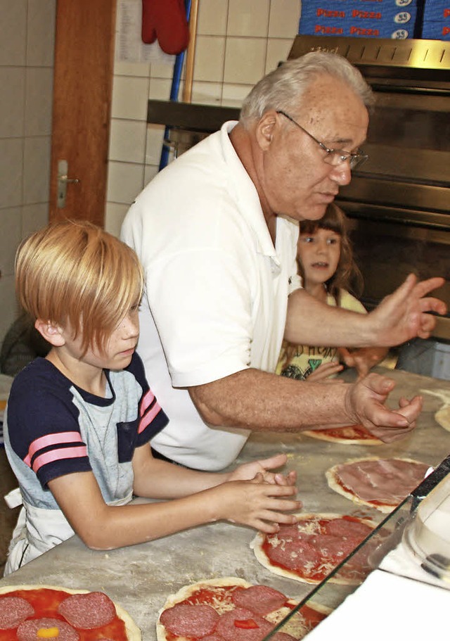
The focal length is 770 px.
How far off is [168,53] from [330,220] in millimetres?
1591

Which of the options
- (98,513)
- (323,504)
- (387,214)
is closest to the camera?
(98,513)

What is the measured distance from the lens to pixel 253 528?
4.41 ft

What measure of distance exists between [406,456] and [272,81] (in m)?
0.87

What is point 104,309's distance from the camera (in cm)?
129

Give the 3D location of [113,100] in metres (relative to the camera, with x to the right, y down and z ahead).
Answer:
(-0.56, -1.11, 3.91)

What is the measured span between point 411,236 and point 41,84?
2.14 meters

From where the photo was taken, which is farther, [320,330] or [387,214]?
[387,214]

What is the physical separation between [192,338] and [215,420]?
0.53ft

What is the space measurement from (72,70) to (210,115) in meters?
1.40

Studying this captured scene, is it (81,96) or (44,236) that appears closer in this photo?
(44,236)

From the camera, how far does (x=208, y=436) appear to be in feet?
5.13

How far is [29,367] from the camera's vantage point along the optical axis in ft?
4.38

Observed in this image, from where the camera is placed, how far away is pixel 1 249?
12.3 feet

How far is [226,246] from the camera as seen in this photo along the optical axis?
1.43 metres

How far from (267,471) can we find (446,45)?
1.73 metres

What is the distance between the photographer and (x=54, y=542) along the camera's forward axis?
4.44 feet

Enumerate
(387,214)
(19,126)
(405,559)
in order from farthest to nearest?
1. (19,126)
2. (387,214)
3. (405,559)

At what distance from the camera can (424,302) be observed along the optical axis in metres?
1.83

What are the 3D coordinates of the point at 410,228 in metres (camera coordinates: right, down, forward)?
(0.63, -0.31, 2.62)

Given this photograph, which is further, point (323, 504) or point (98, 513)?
point (323, 504)

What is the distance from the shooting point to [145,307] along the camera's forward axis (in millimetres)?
1556

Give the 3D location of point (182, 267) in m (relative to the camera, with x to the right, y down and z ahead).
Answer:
(-0.08, -0.09, 1.38)
